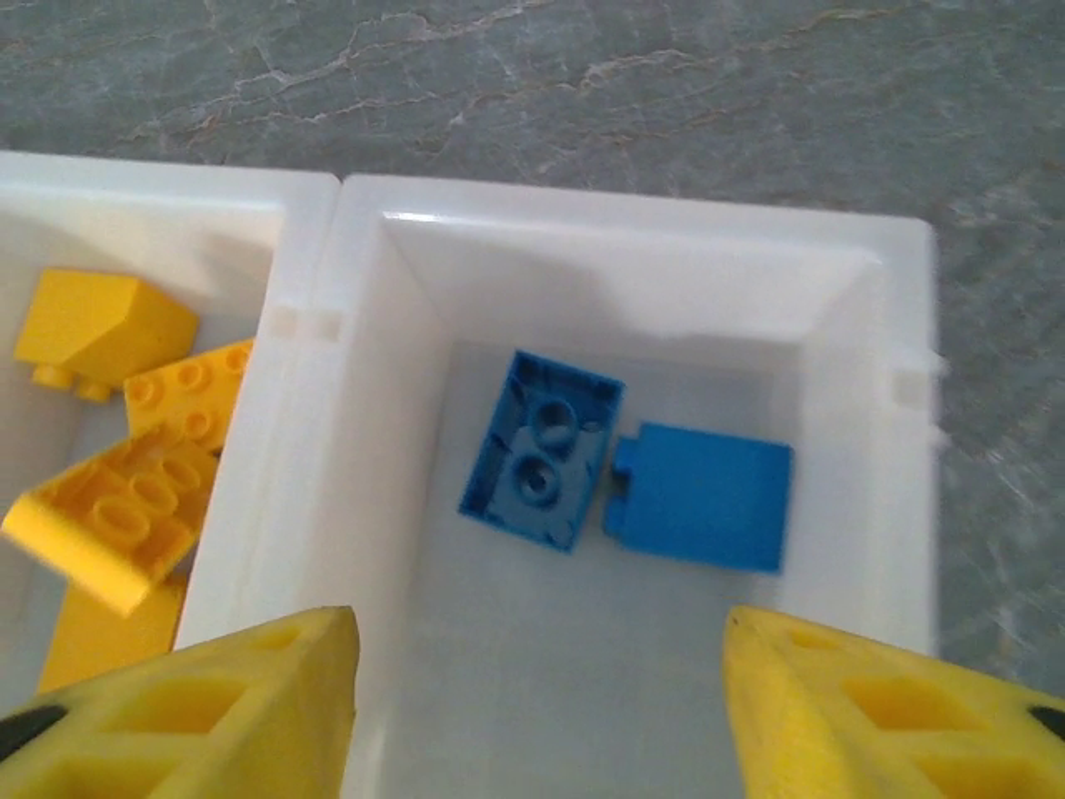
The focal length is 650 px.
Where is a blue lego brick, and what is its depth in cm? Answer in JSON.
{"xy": [530, 486], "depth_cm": 17.7}
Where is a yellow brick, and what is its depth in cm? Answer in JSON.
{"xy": [190, 395], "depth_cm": 19.9}
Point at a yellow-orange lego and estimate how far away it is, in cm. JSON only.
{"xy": [97, 328], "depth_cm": 18.4}
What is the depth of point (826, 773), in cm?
6.3
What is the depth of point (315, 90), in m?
0.244
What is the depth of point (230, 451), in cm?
12.5
